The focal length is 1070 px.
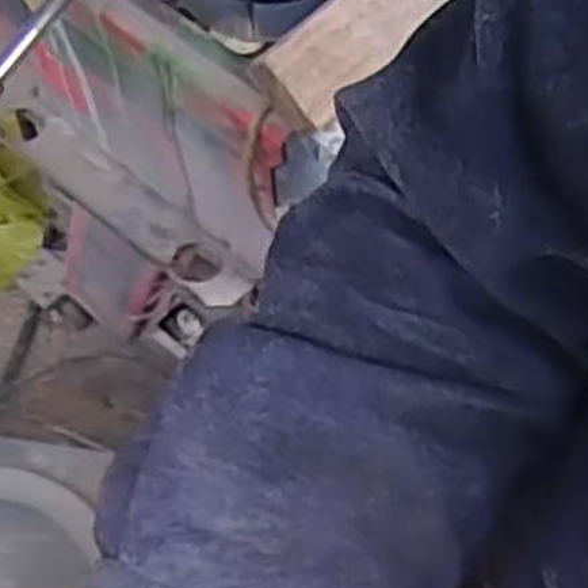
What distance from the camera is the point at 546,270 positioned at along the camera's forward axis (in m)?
0.316

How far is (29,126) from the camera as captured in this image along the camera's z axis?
1.162m

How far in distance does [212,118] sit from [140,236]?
0.245 metres

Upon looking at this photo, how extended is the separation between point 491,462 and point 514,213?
84mm

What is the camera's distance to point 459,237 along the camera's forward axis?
0.324m

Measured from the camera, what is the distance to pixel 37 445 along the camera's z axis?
1197 mm

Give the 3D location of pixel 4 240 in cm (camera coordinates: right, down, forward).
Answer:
(-46.0, -8.6, 169.9)

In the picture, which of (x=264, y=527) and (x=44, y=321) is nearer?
(x=264, y=527)

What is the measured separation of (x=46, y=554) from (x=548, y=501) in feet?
2.848

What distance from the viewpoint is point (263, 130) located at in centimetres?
78.4

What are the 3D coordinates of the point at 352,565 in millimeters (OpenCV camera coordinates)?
(17, 77, 316)

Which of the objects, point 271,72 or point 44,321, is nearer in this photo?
point 271,72

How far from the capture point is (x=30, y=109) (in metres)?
1.159

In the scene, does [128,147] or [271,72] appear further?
[128,147]

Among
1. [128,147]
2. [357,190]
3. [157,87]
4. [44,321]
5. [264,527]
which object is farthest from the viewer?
[44,321]

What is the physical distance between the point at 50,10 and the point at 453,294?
581 millimetres

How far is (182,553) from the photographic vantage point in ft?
1.010

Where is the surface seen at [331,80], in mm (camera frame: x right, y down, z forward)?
(26, -151, 746)

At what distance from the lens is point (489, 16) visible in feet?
1.011

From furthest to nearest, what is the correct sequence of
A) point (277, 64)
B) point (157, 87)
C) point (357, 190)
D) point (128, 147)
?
point (128, 147)
point (157, 87)
point (277, 64)
point (357, 190)

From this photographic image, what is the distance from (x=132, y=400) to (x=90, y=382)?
7.2 centimetres

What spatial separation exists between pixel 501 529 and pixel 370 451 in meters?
0.075

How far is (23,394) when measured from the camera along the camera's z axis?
63.14 inches
